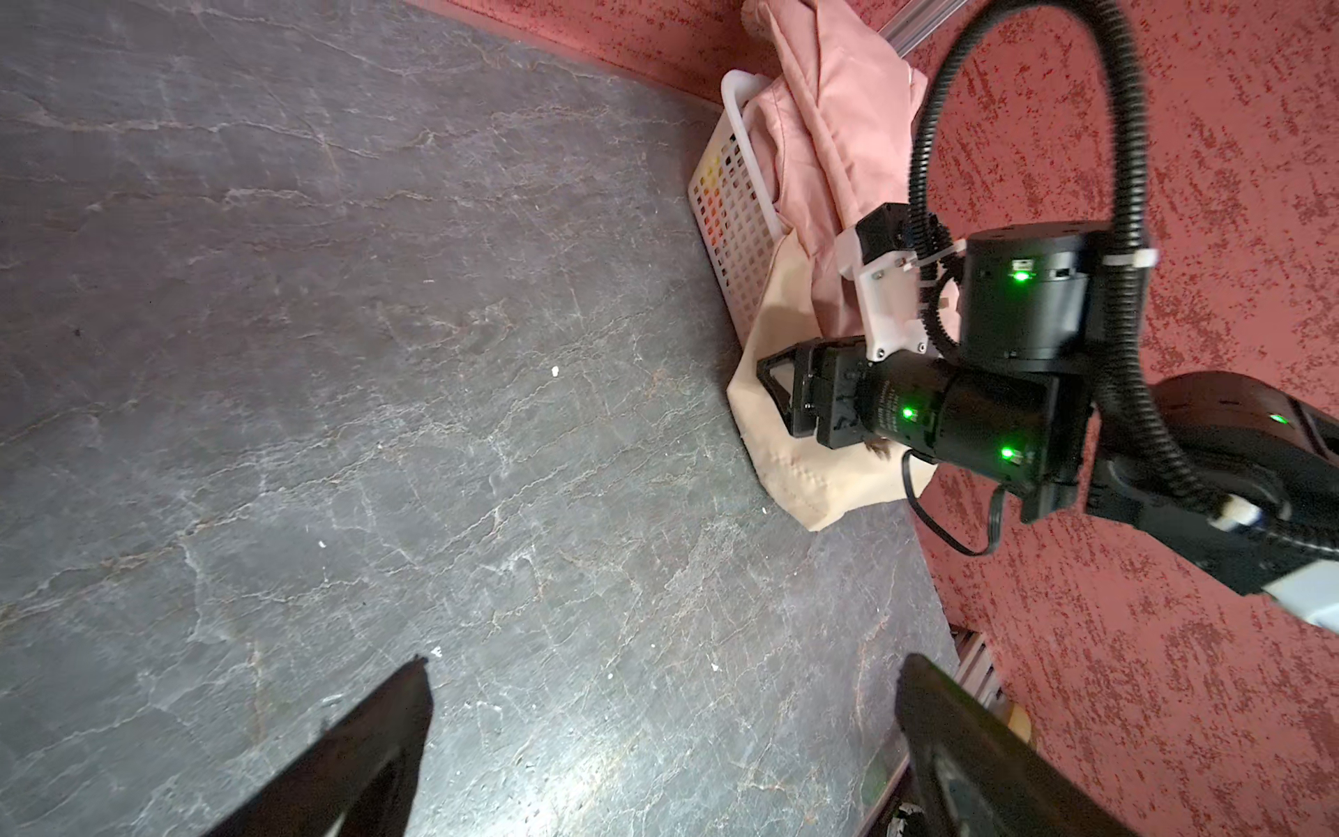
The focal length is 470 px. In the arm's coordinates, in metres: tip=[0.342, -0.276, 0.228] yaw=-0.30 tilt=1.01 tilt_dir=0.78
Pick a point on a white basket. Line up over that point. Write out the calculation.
White basket: pixel (727, 196)
Going straight down, the gripper lands at: (418, 643)
Error right in the picture: about 0.191 m
Error up in the picture: about 0.350 m
Picture right, in the arm's axes = (cos(yaw), sin(yaw)) = (cos(-0.30), sin(-0.30)) = (0.955, -0.296)
Picture up, in the arm's axes = (-sin(yaw), cos(yaw)) = (0.296, 0.955)
Move = error right * picture right + error up * picture up = 0.191 * (0.955, -0.296) + 0.350 * (0.296, 0.955) = (0.286, 0.278) m
New position = tip + move = (0.342, -0.276) + (0.286, 0.278) = (0.628, 0.002) m
Distance to move = sqrt(0.286^2 + 0.278^2) = 0.399 m
Lined up before the move (within 0.02 m)? 0.399 >= 0.02, so no
